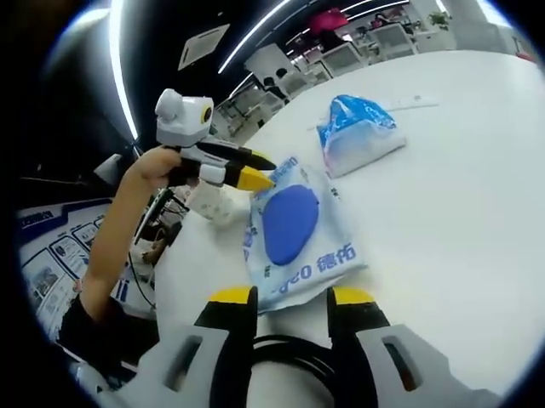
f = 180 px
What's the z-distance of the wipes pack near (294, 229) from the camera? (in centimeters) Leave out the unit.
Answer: 17.6
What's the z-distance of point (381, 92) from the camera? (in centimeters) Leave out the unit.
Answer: 31.2
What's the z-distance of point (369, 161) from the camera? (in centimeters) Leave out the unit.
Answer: 19.2
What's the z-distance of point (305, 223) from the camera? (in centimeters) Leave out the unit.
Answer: 17.2
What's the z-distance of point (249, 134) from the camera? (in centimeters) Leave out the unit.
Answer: 453.3
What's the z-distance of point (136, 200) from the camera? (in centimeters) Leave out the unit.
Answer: 18.6
